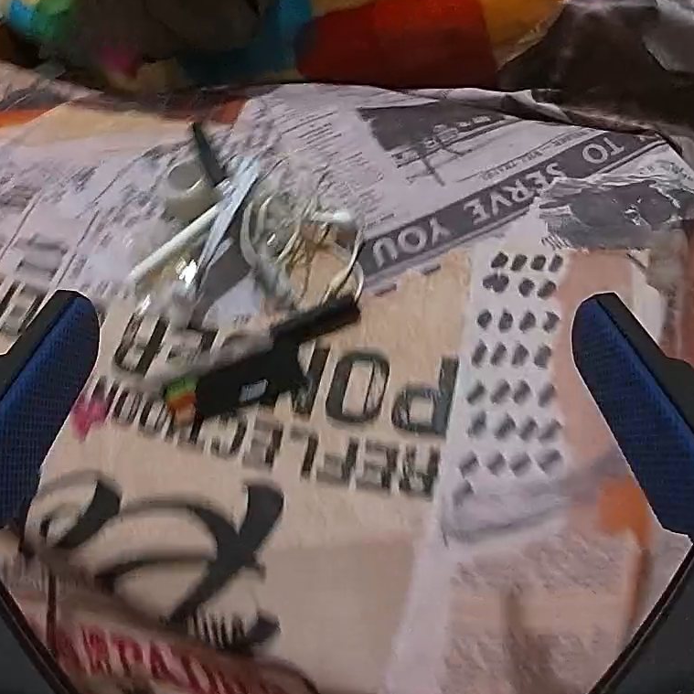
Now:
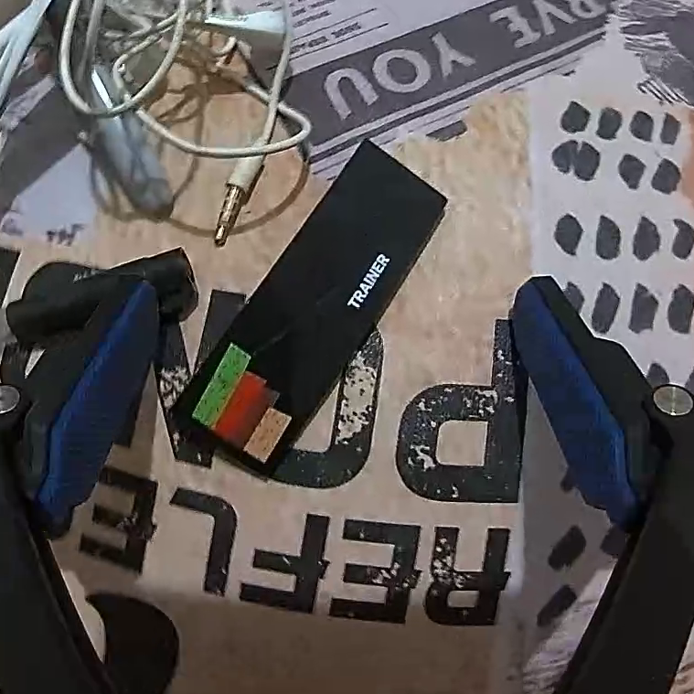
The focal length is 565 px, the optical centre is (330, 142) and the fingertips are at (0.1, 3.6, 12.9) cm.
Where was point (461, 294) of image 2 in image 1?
[427, 344]
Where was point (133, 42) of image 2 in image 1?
[277, 228]
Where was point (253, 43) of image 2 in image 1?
[338, 227]
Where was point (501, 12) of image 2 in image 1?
[470, 203]
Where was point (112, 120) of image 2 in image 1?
[267, 265]
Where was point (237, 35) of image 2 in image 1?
[329, 224]
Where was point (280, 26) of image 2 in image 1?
[351, 219]
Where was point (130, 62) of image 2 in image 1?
[276, 238]
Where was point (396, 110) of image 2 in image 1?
[407, 259]
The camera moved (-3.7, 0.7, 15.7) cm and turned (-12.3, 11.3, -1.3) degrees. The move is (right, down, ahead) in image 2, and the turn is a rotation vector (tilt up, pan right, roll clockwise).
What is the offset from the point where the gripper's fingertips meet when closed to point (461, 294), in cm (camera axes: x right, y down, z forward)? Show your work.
In image 1: (427, 344)
Lens distortion: small
Without the rotation = (427, 344) rotated by (12.3, -11.3, 1.3) degrees = (309, 214)
Disparity in x = 309 − 461 = -152 px
Pixels from centre = 309 − 330 = -21 px
Depth = (focal length × move right − pixels from centre × move ahead) / disparity = (565 × (-3.7) − (-21) × 15.7) / (-152) = (-2090.5 − (-329.7)) / (-152) = -1760.8 / (-152) = 11.6 cm
Right of the camera ≈ 2.8 cm
Down from the camera ≈ 3.3 cm
From the fingertips = (right, down, depth) − fingertips = (2.8, 3.3, 11.6) − (0.1, 3.6, 12.9) = (2.7, -0.3, -1.3) cm
Between the fingers? maybe
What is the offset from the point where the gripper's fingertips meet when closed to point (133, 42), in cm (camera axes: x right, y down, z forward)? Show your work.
In image 1: (277, 228)
Lens distortion: too large to triangulate
Estimated depth ≈ 14.9 cm
Right of the camera ≈ -5.5 cm
Down from the camera ≈ -2.8 cm
From the fingertips = (right, down, depth) − fingertips = (-5.5, -2.8, 14.9) − (0.1, 3.6, 12.9) = (-5.6, -6.4, 2.0) cm
Between the fingers? no
